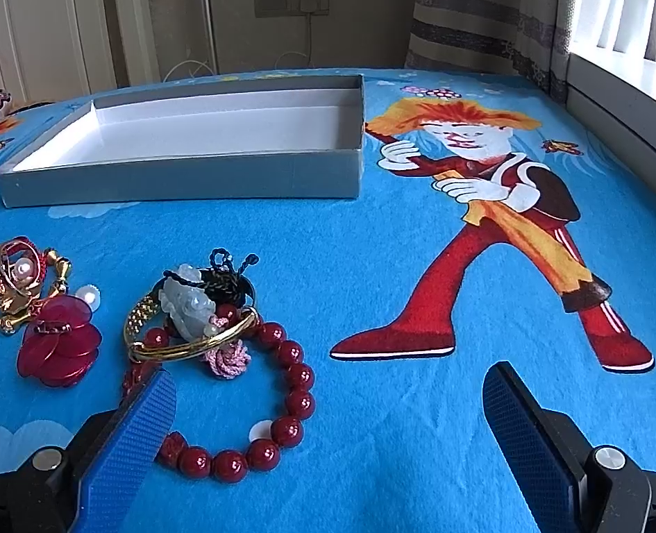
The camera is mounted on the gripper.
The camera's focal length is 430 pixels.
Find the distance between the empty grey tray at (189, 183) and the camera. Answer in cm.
25.7 centimeters.

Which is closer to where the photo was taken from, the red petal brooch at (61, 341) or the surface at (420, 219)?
The red petal brooch at (61, 341).

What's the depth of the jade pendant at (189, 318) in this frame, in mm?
165 millimeters.

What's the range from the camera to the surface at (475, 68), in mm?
619 millimeters.

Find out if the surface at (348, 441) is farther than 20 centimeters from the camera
No.

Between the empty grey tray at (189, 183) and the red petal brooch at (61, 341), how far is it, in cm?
13.7 centimeters.

